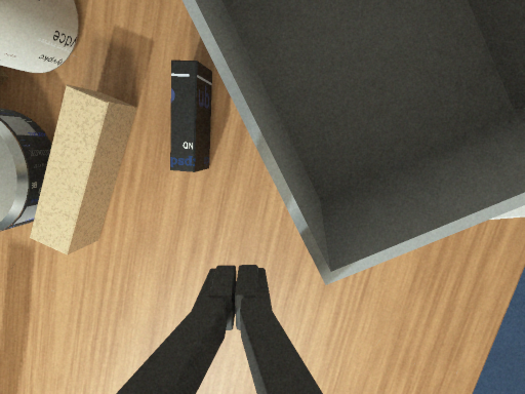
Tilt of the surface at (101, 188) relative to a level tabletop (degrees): 90
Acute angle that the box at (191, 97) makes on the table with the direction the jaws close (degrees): 86
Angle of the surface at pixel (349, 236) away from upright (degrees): 0
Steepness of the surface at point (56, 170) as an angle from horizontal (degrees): 0
